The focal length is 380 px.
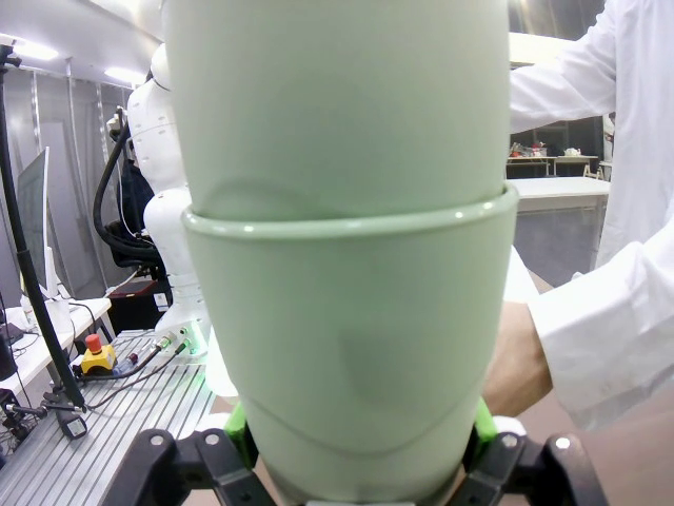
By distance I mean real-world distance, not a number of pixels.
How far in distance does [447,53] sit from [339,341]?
0.161 ft

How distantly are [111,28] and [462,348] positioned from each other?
4105mm

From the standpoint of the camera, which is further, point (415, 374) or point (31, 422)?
point (31, 422)

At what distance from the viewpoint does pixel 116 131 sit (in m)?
2.102

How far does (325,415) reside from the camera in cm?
7.1

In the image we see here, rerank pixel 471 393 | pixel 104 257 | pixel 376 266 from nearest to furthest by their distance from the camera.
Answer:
pixel 376 266
pixel 471 393
pixel 104 257

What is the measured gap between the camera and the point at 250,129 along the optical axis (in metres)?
0.054

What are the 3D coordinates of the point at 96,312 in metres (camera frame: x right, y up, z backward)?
(-0.688, -0.144, -0.933)

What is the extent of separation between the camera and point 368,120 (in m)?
0.052

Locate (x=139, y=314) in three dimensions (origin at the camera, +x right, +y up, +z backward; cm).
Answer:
(-123.9, -32.9, -215.6)

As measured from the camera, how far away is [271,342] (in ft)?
0.219

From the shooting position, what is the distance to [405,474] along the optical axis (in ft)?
0.263

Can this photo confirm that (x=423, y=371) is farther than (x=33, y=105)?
No

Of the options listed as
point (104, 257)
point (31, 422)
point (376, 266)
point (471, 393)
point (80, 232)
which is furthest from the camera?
point (104, 257)

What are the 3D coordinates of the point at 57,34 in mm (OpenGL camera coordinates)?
(-2504, 2033, -2287)

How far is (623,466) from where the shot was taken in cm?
25.8

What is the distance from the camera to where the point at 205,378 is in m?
0.779

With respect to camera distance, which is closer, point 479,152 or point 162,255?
point 479,152

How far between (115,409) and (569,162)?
6.851 metres

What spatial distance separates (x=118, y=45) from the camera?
10.340 feet

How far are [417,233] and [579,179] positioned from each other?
2.689 m

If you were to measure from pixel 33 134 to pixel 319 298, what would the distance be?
4.013m

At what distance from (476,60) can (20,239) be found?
0.627m
